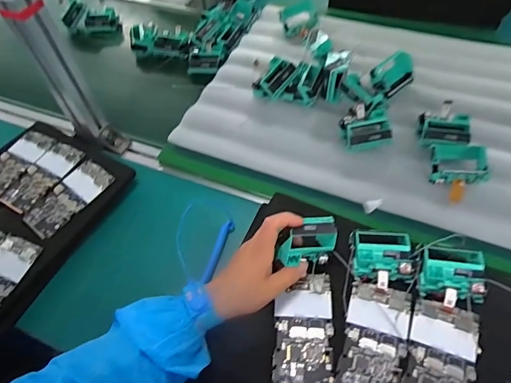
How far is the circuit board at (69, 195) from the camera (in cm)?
58.1
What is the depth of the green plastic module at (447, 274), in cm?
45.5
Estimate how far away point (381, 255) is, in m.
0.46
